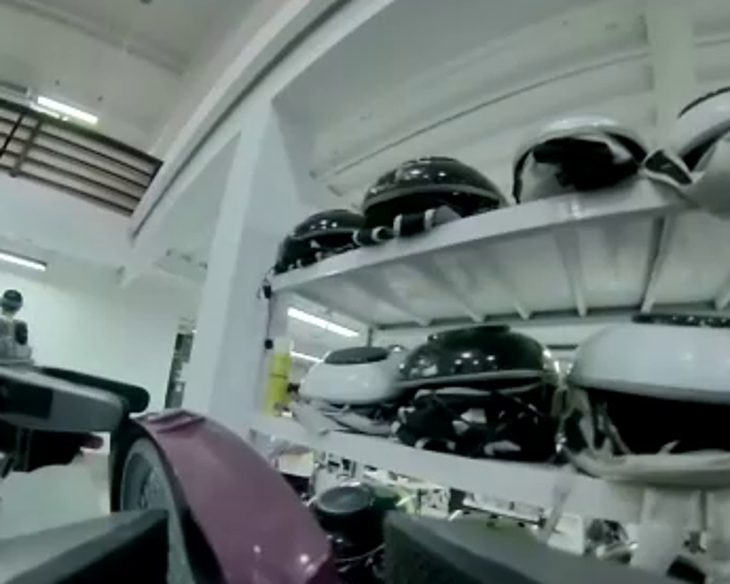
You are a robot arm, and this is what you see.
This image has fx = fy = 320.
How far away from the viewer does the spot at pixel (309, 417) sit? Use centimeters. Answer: 66.1 centimeters
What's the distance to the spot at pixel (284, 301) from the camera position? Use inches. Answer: 38.7 inches
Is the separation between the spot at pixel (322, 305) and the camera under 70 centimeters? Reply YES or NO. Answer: NO
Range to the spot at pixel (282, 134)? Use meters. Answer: 1.212 meters
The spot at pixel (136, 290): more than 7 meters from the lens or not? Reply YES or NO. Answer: NO
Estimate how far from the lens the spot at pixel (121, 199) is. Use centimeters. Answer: 286.2 centimeters
